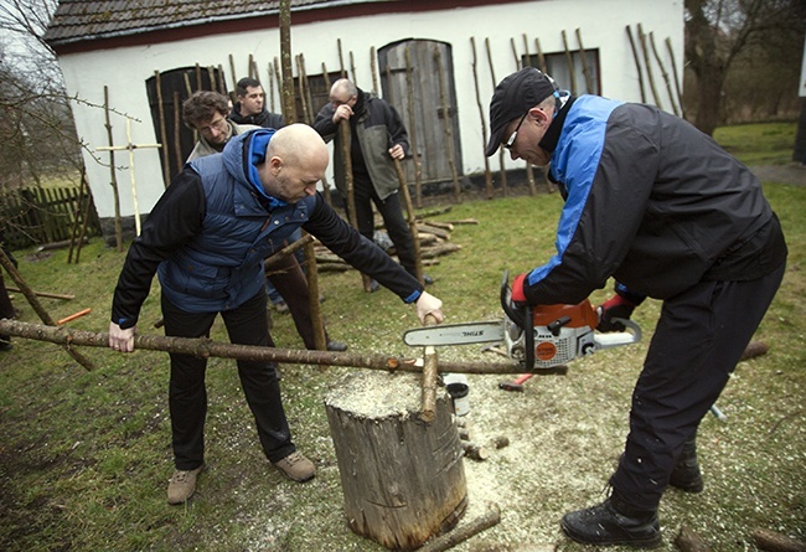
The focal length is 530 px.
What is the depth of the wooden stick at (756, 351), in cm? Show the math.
Edge pixels: (740, 358), (769, 347)
True size ≈ 24.2 cm
Apparent size = sqrt((769 - 740)^2 + (358 - 347)^2) = 31 px
Distance = focal length * true size / apparent size = 530 * 24.2 / 31 = 413.7 cm
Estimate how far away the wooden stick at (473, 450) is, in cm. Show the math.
Edge pixels: (460, 441), (489, 456)
True size ≈ 20.0 cm
Apparent size = sqrt((489 - 460)^2 + (456 - 441)^2) = 33 px
Distance = focal length * true size / apparent size = 530 * 20.0 / 33 = 321.2 cm
